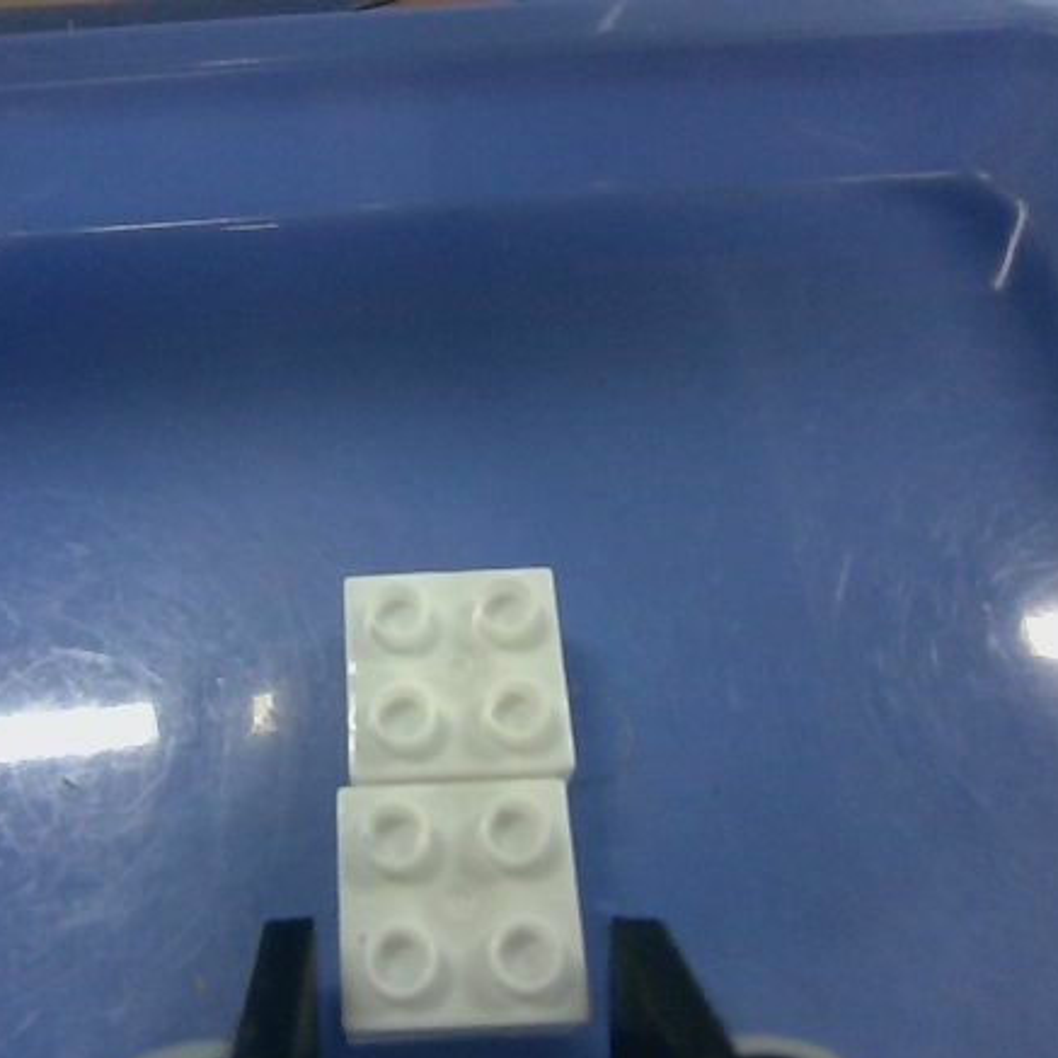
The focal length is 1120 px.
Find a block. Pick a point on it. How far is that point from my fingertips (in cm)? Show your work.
Where the fingertips would meet: at (465, 994), depth ~ 16.0 cm
Block: at (458, 691), depth ~ 16.3 cm
Ahead = object depth - fingertip depth = 16.3 - 16.0 = 0.3 cm
Right of the fingertips ~ -0.1 cm
Down from the fingertips ~ -4.3 cm
Straight-line distance = sqrt(ahead**2 + right**2 + down**2) = sqrt(0.3**2 + (-0.1)**2 + (-4.3)**2) = 4.3 cm
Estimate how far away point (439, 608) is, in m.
0.169
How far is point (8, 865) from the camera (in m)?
0.172
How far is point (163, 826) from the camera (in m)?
0.175
